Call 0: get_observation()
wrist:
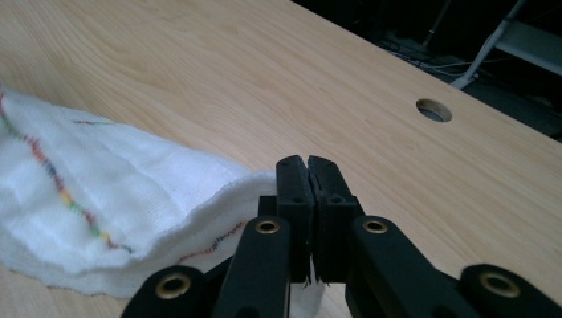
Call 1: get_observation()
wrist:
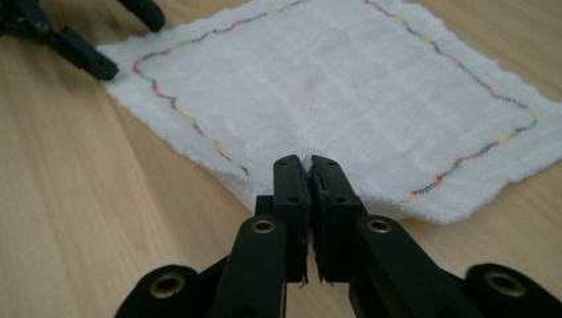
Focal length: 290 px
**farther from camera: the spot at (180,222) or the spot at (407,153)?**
Checking the spot at (180,222) against the spot at (407,153), the farther from the camera turns out to be the spot at (407,153).

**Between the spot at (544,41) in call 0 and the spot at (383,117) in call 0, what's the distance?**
distance from the spot at (544,41) in call 0 to the spot at (383,117) in call 0 is roughly 1726 mm

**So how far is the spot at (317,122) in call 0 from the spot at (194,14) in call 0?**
Between the spot at (317,122) in call 0 and the spot at (194,14) in call 0, the distance is 307 mm.

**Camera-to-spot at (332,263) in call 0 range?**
The spot at (332,263) in call 0 sits 79 mm from the camera.

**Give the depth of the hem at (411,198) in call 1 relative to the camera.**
The camera is separated from the hem at (411,198) in call 1 by 182 mm.

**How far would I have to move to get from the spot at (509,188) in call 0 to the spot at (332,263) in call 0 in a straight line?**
Measured in 3D, the distance from the spot at (509,188) in call 0 to the spot at (332,263) in call 0 is 327 mm.

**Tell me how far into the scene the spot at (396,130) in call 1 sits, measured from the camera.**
The spot at (396,130) in call 1 lies at roughly 212 mm from the camera.

